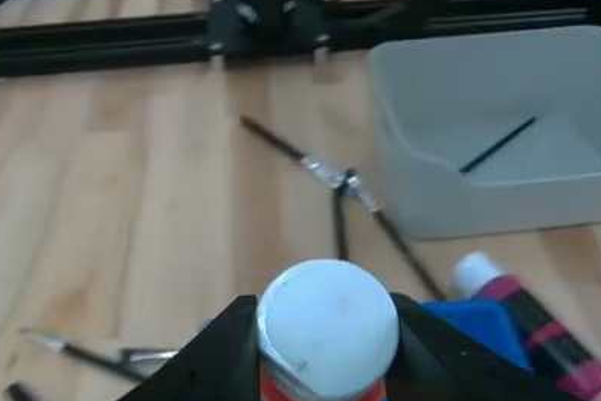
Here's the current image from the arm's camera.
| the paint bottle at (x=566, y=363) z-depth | 25.7 cm |
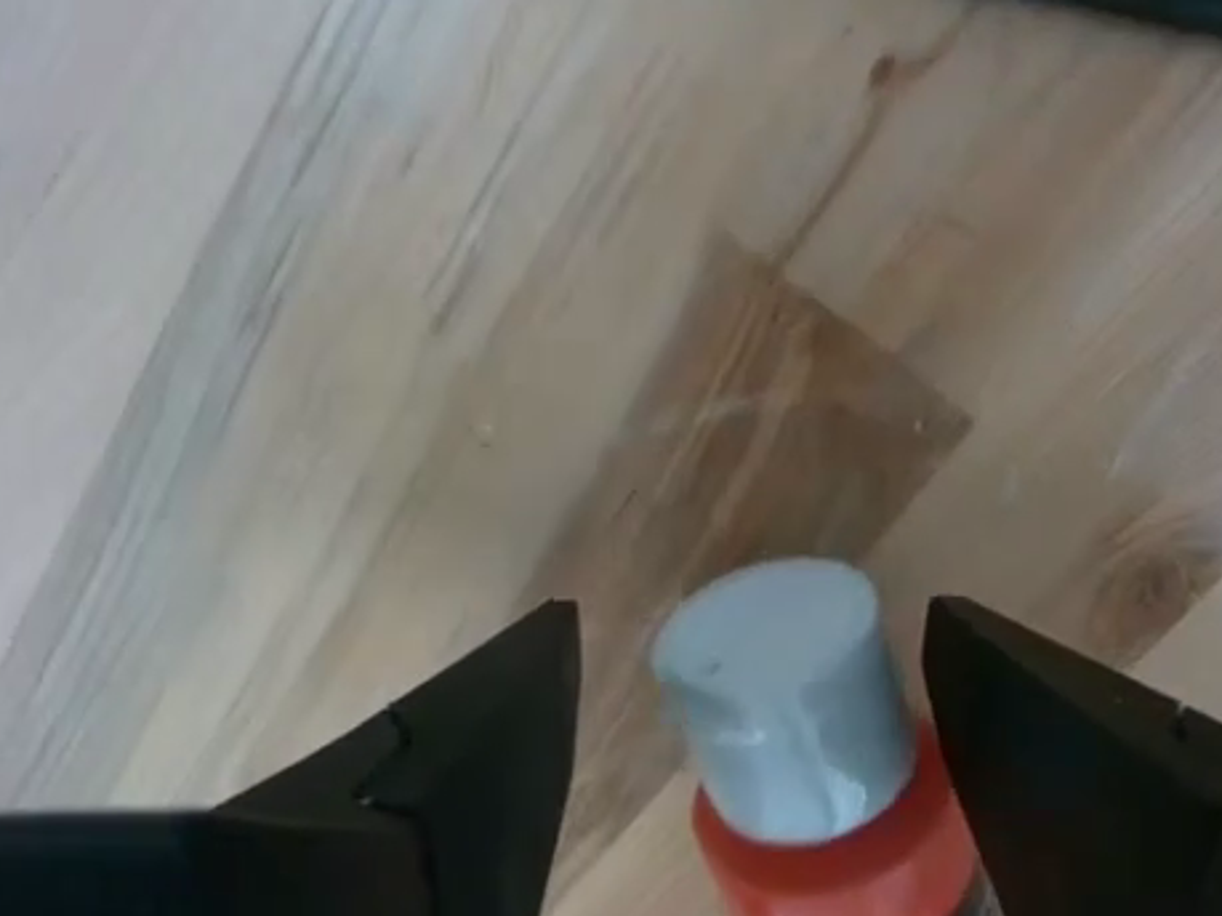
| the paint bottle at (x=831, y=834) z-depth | 9.6 cm |
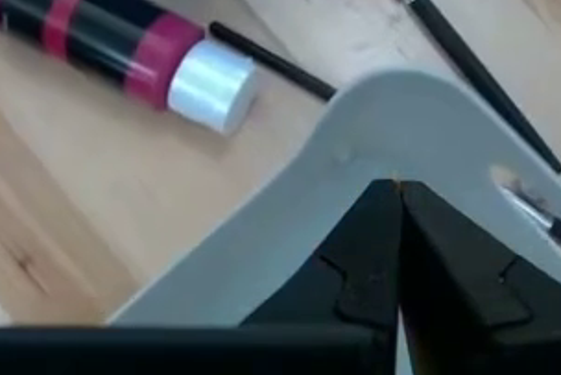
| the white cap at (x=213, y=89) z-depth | 19.5 cm |
